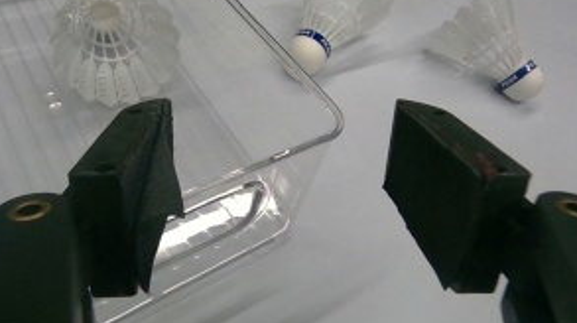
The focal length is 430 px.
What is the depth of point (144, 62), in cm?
24.7
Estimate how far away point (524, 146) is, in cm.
27.4
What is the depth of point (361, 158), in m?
0.244
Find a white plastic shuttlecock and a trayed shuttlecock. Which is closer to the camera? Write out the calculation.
White plastic shuttlecock: pixel (475, 42), depth ≈ 28.2 cm
Trayed shuttlecock: pixel (117, 34), depth ≈ 25.3 cm
Comparison: 25.3 < 28.2
Closer to the camera: trayed shuttlecock
